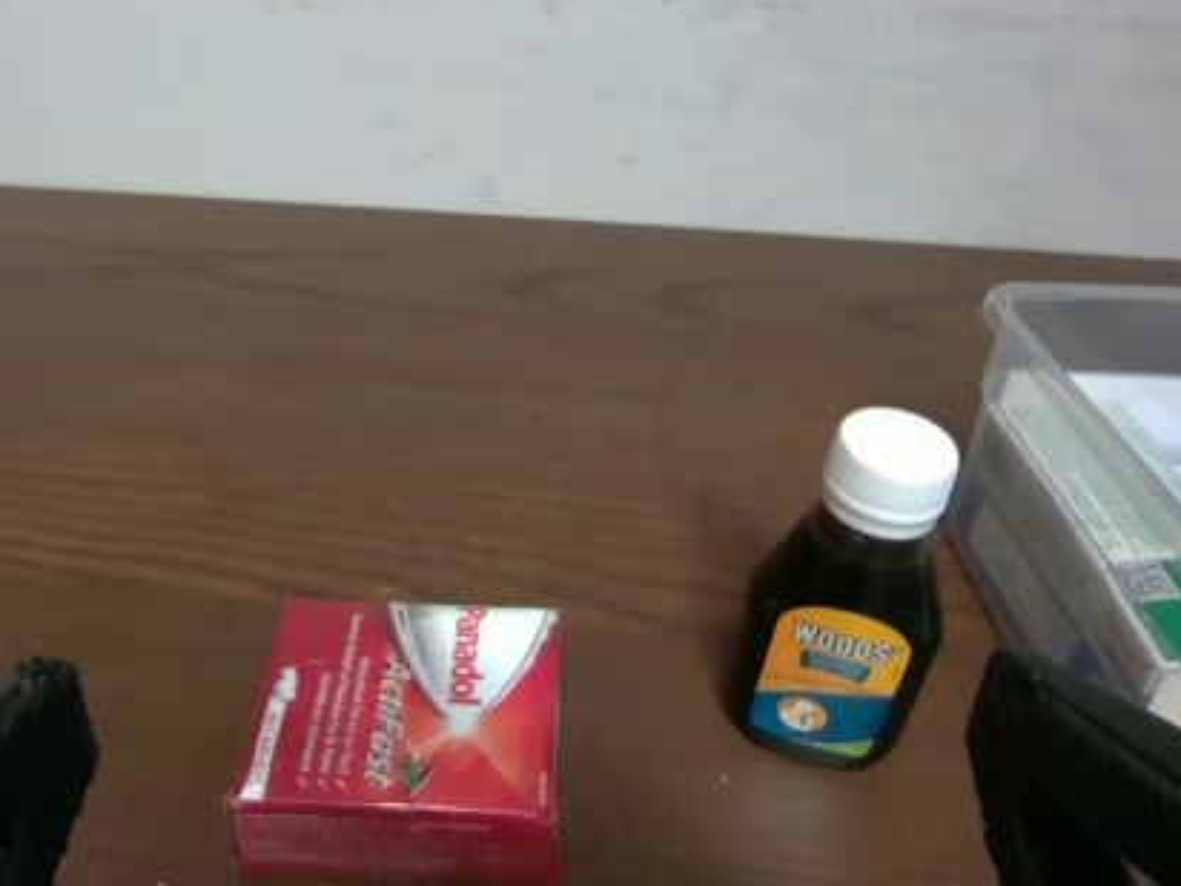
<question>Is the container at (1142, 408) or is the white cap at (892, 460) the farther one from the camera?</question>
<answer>container</answer>
